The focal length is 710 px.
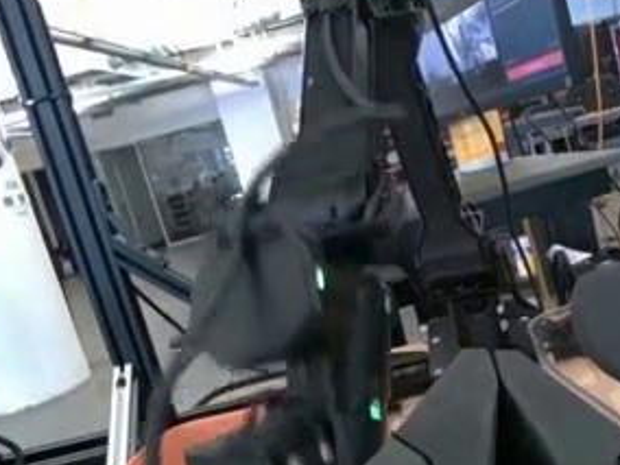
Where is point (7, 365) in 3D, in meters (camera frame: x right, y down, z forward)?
(-1.650, 0.747, 4.233)

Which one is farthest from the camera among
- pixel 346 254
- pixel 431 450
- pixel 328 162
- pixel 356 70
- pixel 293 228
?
pixel 356 70

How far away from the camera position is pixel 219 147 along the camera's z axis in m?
5.259

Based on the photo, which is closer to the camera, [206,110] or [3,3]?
[3,3]

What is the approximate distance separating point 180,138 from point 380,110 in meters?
4.914

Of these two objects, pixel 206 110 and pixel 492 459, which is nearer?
pixel 492 459

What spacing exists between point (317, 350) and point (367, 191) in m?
0.097

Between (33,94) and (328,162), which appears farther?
(33,94)

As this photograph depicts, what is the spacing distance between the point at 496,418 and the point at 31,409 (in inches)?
181.48

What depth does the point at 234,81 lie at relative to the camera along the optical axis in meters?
5.185

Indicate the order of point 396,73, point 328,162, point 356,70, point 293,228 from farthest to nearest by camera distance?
point 396,73 > point 356,70 > point 328,162 > point 293,228

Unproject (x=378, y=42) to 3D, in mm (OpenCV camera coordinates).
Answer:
(58, -154, 581)

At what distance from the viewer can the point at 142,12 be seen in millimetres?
4962

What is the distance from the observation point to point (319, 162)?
419 mm

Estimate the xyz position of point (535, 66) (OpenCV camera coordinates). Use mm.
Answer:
(320, -235, 972)

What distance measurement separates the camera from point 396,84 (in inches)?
23.98

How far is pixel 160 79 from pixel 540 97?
14.703 feet

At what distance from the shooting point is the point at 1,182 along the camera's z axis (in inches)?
164.31

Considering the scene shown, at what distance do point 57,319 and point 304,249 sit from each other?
425.3cm

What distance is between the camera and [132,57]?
5.058 metres

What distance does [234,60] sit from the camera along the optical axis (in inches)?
201.56

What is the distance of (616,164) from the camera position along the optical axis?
1.133 m

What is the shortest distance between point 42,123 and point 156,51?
4473 mm
